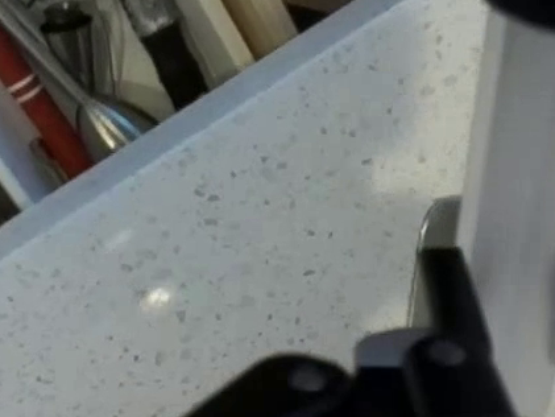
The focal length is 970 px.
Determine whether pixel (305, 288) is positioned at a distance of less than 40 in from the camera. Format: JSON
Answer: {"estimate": true}
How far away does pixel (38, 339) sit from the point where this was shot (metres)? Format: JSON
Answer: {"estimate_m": 0.348}
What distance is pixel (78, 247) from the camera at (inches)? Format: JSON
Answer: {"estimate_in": 13.5}
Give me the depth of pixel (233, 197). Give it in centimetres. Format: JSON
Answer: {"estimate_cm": 35.8}
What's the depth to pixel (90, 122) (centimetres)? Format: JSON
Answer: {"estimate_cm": 46.4}
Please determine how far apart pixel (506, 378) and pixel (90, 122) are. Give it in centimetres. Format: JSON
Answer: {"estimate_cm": 33.0}
